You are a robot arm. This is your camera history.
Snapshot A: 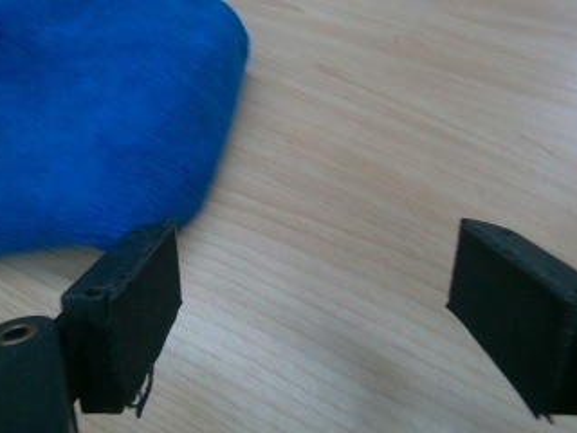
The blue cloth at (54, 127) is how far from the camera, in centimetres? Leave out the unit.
15.7
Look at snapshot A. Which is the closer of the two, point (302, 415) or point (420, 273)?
point (302, 415)
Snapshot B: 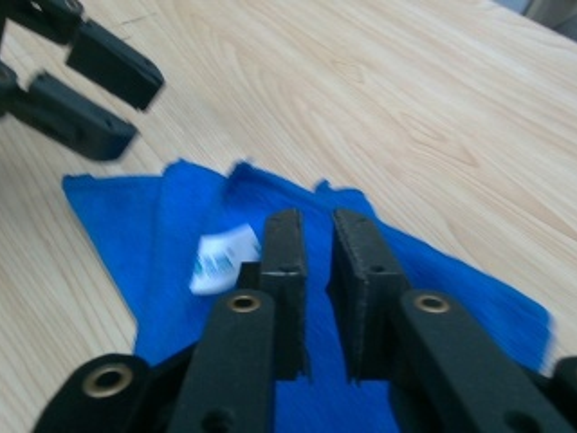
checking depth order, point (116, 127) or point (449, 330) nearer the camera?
point (449, 330)
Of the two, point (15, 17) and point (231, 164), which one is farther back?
point (231, 164)
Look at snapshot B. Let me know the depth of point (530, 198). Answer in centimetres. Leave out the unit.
23.2
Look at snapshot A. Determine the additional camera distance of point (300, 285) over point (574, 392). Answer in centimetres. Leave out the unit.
8.0
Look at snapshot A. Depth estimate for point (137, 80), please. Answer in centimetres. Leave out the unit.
16.3
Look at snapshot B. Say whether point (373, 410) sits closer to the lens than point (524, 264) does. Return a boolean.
true
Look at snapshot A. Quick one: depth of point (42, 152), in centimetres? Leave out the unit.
15.0
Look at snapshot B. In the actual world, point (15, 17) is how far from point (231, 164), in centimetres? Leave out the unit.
12.1
